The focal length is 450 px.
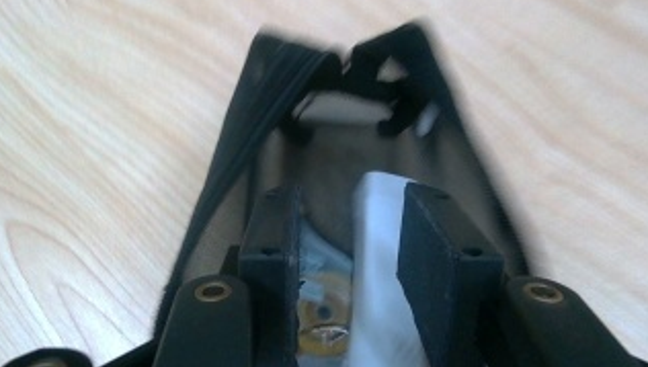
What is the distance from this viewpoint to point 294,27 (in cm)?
23.2

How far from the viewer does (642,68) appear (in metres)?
0.221

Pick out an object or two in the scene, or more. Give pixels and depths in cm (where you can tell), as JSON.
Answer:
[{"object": "white strip", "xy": [384, 316]}, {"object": "open pouch", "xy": [271, 70], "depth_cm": 14.1}]

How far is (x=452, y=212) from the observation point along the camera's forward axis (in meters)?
0.089

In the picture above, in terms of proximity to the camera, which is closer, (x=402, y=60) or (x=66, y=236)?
(x=402, y=60)

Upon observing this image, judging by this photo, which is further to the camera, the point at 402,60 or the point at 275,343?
the point at 402,60

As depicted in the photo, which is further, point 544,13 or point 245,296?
point 544,13

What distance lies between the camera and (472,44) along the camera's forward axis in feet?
0.744

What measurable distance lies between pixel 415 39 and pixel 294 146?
72mm

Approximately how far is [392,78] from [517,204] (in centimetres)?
7.8

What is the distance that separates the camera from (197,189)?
7.72 inches

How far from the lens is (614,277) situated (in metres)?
0.180

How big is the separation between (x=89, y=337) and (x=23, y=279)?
40mm

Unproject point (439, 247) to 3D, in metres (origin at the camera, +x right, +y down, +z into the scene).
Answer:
(0.021, 0.011, 0.080)

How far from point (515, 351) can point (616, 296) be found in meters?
0.147

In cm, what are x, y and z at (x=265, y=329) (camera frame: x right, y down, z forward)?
(-1.0, 2.5, 7.6)

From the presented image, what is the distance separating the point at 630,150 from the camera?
0.666 feet

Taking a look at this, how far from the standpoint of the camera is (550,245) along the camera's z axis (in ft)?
0.610
